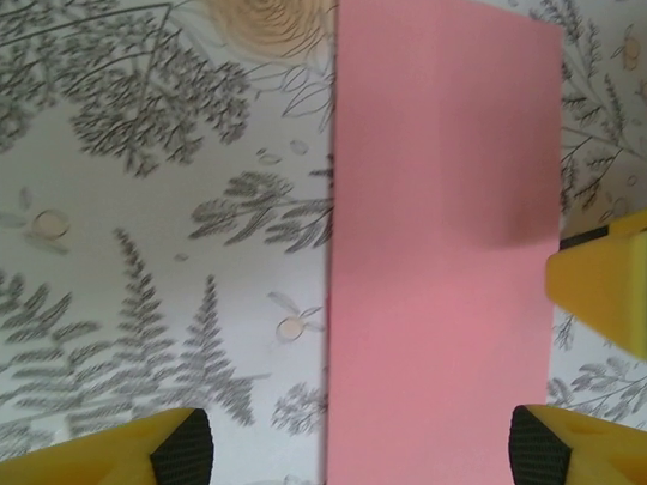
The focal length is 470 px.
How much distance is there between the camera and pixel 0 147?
4.78 inches

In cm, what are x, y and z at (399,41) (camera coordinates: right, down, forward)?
(2.6, -6.8, 15.8)

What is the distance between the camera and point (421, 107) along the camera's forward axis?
0.163 m

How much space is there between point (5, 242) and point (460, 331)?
148 millimetres

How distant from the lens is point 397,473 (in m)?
0.171

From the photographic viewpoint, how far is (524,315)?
18.7 cm

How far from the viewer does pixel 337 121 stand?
0.499 feet

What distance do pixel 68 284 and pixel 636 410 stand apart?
25.2 centimetres

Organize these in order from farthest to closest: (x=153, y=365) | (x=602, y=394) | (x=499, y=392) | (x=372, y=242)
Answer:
(x=602, y=394)
(x=499, y=392)
(x=372, y=242)
(x=153, y=365)

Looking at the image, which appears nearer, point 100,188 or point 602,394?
point 100,188

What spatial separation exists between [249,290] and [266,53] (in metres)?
0.072

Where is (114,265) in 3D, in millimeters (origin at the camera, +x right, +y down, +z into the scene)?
(-58, 6, 132)

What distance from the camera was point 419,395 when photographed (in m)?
0.171

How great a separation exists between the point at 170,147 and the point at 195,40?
0.031 m

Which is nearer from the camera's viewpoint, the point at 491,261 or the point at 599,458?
the point at 599,458

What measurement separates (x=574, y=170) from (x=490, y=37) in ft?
0.218

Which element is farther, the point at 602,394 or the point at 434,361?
the point at 602,394

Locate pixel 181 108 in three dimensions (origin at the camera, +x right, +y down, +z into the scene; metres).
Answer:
(-0.040, -0.038, 0.136)

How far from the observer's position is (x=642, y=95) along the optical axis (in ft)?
0.666

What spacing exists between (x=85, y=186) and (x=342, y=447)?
0.116 m

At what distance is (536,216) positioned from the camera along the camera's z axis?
0.185 meters

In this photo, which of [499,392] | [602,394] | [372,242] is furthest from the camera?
[602,394]

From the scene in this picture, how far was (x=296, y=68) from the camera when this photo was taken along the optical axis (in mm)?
146
